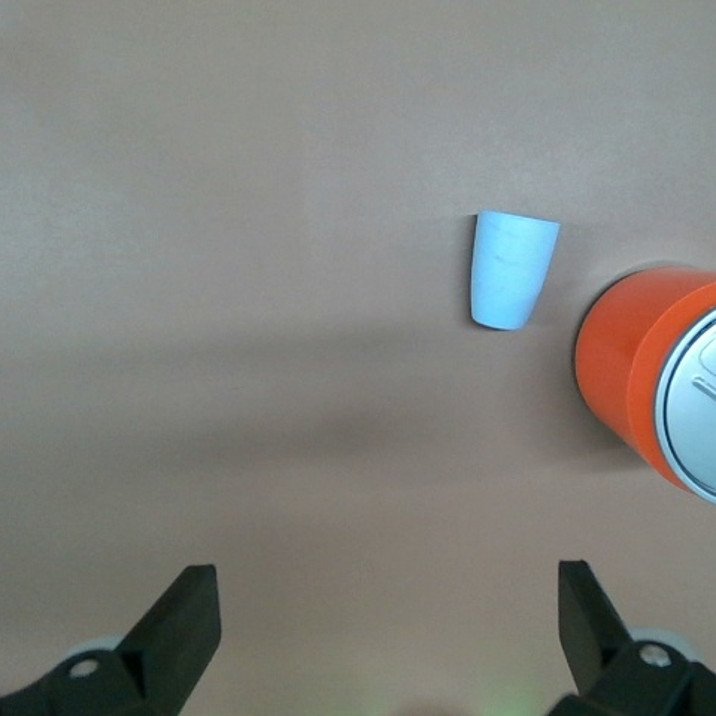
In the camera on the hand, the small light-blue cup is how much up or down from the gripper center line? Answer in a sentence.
In tool coordinates, the vertical delta from the gripper's pointing axis to the small light-blue cup is 10.0 centimeters up.
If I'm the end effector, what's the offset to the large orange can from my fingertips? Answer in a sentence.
For the tool tip to get to the large orange can, move it 20.0 centimeters right, 1.1 centimeters up and 24.5 centimeters forward.
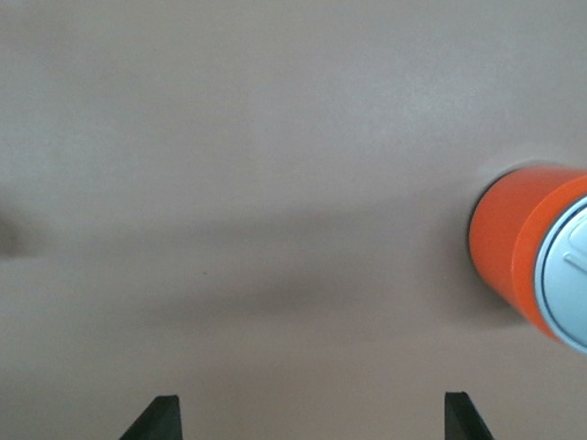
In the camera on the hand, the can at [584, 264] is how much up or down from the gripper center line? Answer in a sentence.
In tool coordinates, the vertical delta from the gripper's pointing axis to the can at [584, 264] is 0.8 centimeters up.
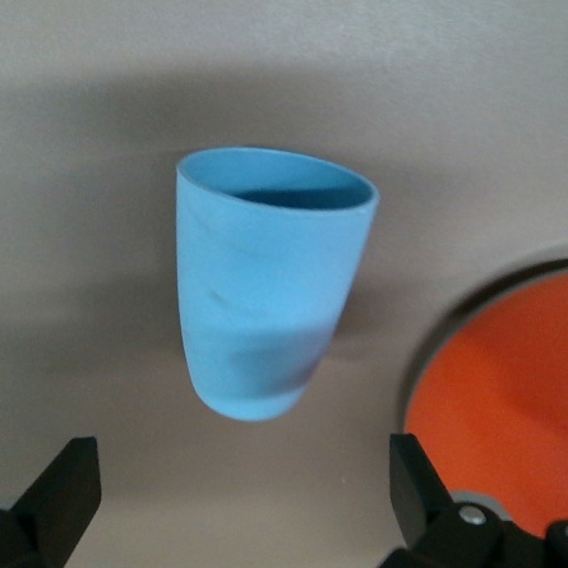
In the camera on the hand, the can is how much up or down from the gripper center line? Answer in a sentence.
In tool coordinates, the vertical delta from the gripper's pointing axis to the can is 1.5 centimeters up.
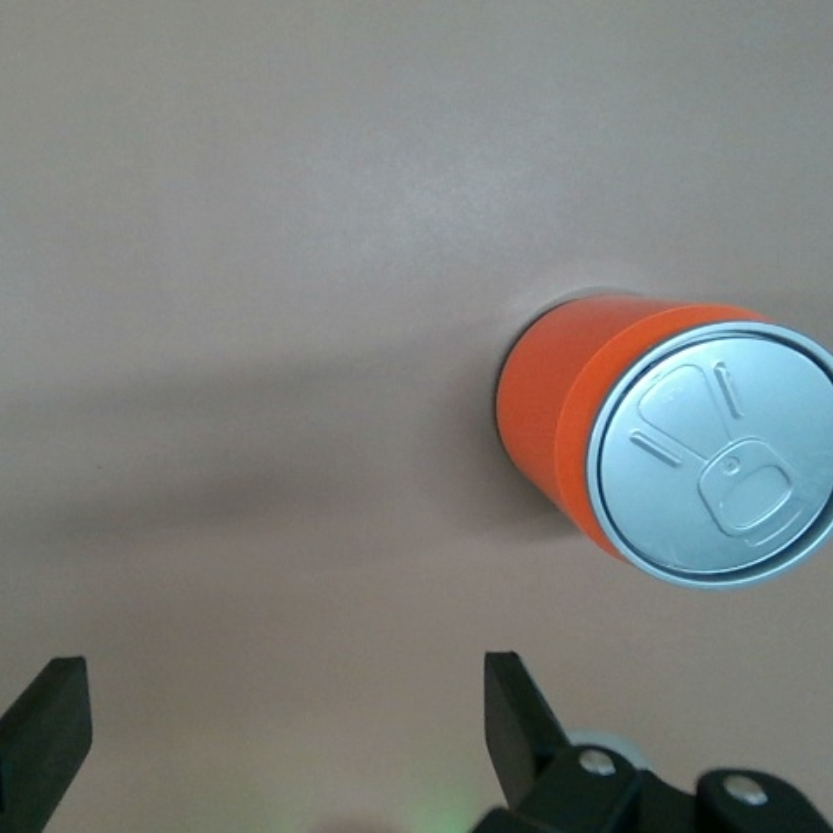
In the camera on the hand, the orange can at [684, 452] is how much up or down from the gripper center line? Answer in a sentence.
In tool coordinates, the vertical delta from the gripper's pointing axis to the orange can at [684, 452] is 1.3 centimeters up.
